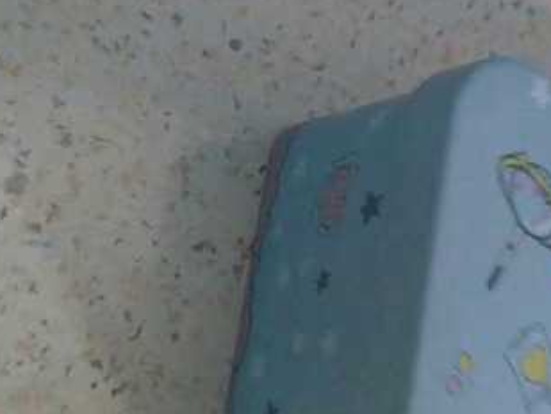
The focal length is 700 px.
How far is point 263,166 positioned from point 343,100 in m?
0.031

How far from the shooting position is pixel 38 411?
157 millimetres

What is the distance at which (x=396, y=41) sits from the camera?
8.03 inches

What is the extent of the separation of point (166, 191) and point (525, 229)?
0.286 feet

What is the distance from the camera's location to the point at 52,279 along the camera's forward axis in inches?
6.30

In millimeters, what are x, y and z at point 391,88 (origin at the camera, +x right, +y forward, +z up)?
(34, 203, 34)

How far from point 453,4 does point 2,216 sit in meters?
0.142

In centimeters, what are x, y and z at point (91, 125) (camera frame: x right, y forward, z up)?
(-4.1, 16.5, 1.8)

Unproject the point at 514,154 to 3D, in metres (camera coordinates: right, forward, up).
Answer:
(0.043, 0.121, 0.010)

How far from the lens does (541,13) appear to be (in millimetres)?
232

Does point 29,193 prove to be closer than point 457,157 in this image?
No

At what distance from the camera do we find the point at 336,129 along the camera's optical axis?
152 mm

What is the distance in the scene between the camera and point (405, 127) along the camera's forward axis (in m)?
0.126

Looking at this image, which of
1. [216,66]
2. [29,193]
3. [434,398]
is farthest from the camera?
[216,66]

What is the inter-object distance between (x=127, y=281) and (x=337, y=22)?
9.0cm

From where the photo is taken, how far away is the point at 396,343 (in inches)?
4.53

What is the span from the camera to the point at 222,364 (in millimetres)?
176

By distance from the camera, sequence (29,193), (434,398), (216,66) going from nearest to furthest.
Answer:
1. (434,398)
2. (29,193)
3. (216,66)

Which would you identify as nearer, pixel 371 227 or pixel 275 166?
pixel 371 227

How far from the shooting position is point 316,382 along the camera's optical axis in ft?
0.448

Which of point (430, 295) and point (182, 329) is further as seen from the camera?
point (182, 329)

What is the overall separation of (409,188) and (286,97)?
0.074m

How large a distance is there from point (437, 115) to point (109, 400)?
0.100 metres
